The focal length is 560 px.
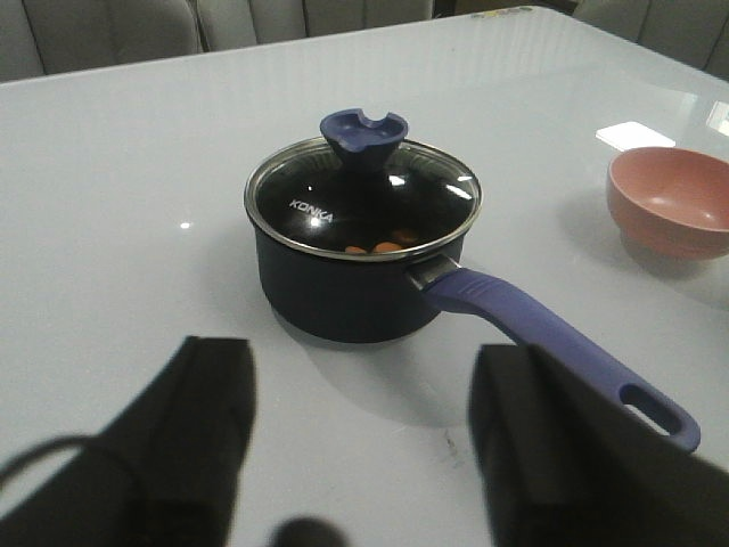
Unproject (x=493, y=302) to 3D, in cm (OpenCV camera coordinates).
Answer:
(7.3, 3.0, 32.0)

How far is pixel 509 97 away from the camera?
0.75m

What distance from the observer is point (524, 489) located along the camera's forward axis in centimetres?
8.1

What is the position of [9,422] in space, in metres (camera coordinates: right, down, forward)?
(-0.223, 0.108, 0.356)

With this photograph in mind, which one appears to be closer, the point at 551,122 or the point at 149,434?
the point at 149,434

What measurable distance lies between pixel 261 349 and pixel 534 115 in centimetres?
48.5

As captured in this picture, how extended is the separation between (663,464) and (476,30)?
0.96 meters

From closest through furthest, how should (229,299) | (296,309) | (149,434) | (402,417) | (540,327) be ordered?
(149,434), (540,327), (402,417), (296,309), (229,299)

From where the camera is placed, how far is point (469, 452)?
0.35m

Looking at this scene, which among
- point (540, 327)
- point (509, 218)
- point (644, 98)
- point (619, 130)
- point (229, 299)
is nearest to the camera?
point (540, 327)

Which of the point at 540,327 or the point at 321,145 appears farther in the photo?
the point at 321,145

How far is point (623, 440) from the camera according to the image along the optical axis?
0.260 feet

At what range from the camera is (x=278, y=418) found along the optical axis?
1.198 ft

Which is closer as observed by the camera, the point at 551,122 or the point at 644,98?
the point at 551,122

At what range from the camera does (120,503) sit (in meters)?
0.07

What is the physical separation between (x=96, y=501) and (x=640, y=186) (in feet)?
1.84

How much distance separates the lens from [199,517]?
7.5cm

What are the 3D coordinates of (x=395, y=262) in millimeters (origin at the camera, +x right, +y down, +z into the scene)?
(19, 8, 353)

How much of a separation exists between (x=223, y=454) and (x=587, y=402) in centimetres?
5.7

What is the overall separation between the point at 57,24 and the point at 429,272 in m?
0.87

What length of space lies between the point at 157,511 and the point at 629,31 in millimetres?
1188

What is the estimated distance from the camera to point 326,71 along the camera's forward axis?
0.79 m

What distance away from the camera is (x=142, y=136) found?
0.63 metres
